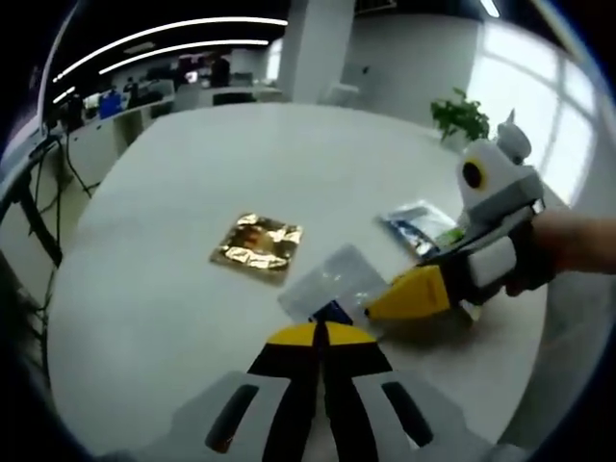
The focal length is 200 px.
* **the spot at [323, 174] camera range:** 0.288 meters.
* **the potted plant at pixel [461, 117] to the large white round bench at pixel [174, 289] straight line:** 1.142 meters.
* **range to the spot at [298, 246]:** 0.176 meters.
